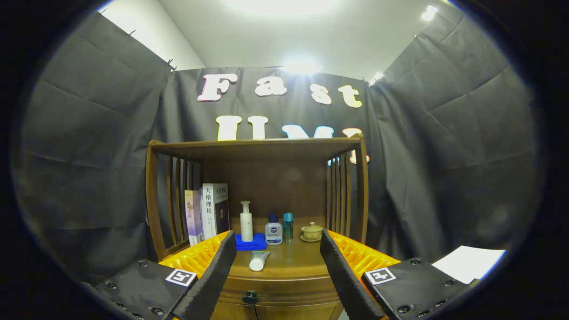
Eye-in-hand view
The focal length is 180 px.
Operator: Tell me how far into the scene the spot at (x=317, y=80) sits, measured from the camera. [cm]
Robot: Estimated at 145.7 centimetres.
Operator: Tell me how far into the scene the spot at (x=143, y=81) sits, measured from the camera. [cm]
Robot: Estimated at 89.0 centimetres.
Operator: Tell me how far into the scene the spot at (x=203, y=170) sits, measured from the camera. [cm]
Robot: Estimated at 73.8 centimetres.
Operator: Tell me how far into the scene the spot at (x=376, y=124) sits, measured from the camera. [cm]
Robot: Estimated at 133.1 centimetres.
Operator: Tell me how far into the scene the spot at (x=225, y=42) sits, measured from the camera. [cm]
Robot: Estimated at 198.5 centimetres.
Operator: Tell me how far into the scene the spot at (x=198, y=133) sits, measured from the camera. [cm]
Robot: Estimated at 112.6 centimetres.
